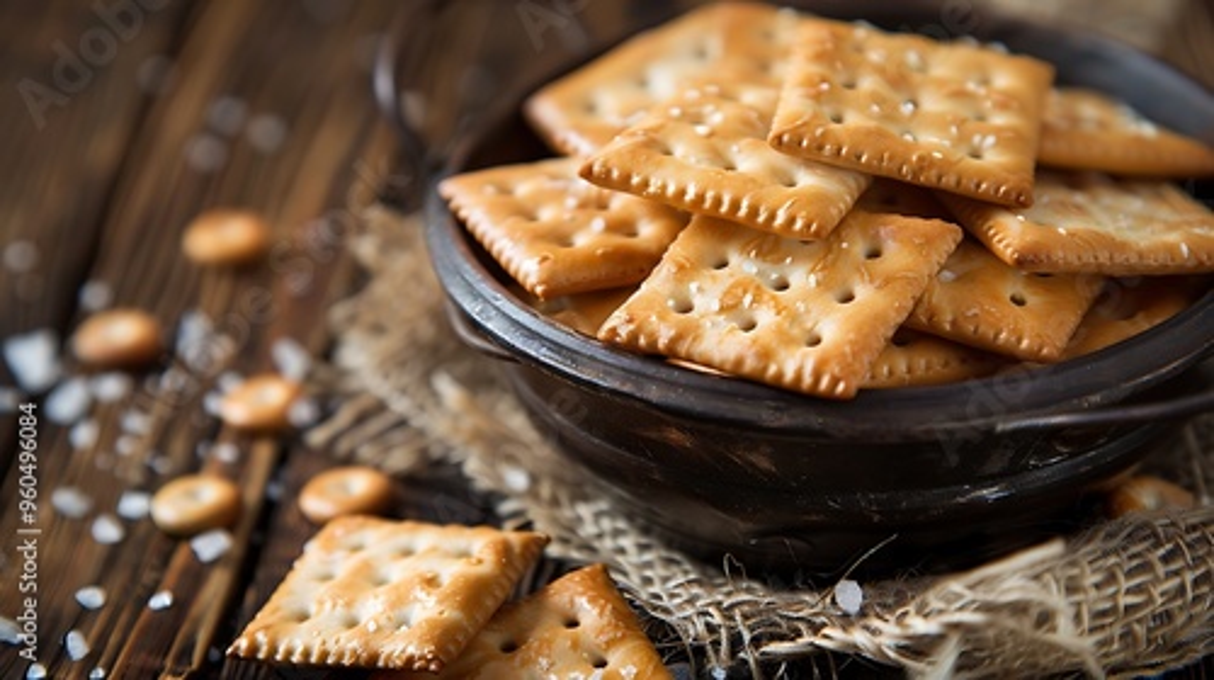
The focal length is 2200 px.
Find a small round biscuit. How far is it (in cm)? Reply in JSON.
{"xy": [345, 494], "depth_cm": 39.9}
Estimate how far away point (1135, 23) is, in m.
0.481
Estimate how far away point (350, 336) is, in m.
0.435
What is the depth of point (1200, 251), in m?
0.351
